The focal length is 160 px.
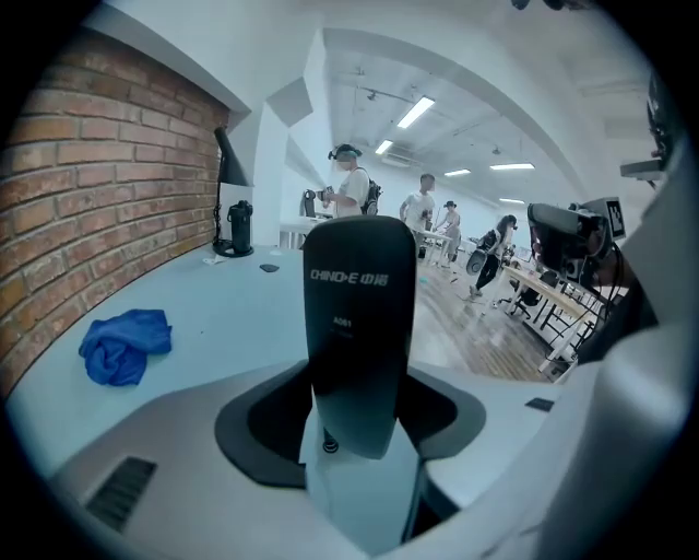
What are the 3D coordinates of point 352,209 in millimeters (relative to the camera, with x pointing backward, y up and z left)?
(-1465, 641, -34)

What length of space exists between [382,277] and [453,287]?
344.6cm

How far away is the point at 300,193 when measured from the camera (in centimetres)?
225.3

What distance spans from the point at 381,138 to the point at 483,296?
4.51 m

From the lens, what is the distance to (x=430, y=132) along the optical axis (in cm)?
274.3

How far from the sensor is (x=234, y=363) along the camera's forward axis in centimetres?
20.7

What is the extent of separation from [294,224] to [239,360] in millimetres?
1294

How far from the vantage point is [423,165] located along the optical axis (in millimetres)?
4334

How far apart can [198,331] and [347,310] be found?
1.088 feet

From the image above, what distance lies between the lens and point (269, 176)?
2.544ft

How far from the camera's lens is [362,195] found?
140.4 cm

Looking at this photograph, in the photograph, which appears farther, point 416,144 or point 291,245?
point 416,144

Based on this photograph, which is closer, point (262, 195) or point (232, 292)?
point (232, 292)

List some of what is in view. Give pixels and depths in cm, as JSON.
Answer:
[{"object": "handset", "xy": [360, 316], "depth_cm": 7.0}]

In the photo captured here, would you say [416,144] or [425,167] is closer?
[416,144]

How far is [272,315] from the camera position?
33.0 cm

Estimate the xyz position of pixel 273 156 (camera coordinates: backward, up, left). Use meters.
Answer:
(-0.753, 0.680, 0.420)

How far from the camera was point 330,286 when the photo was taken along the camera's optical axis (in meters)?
0.07
